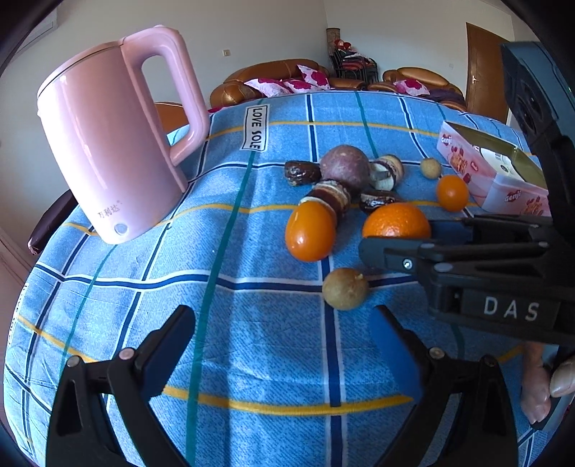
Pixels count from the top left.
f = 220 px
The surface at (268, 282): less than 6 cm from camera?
Nope

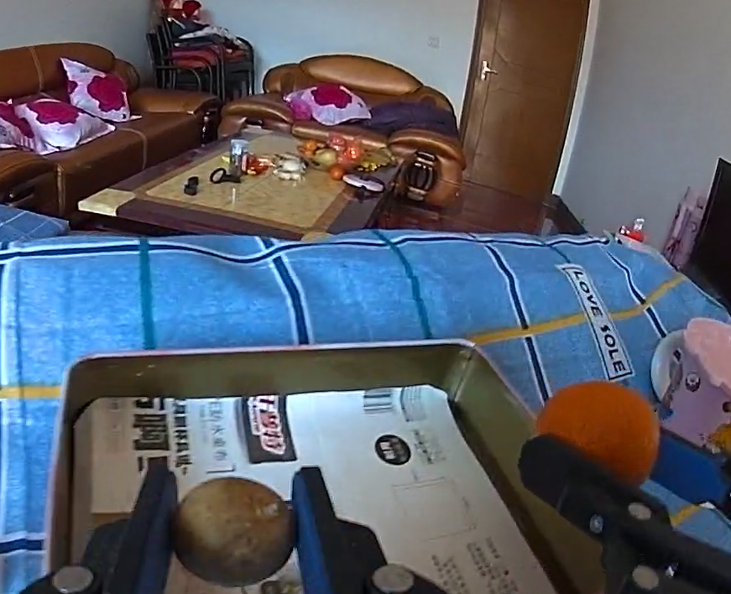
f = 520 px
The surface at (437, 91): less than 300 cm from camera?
Nope

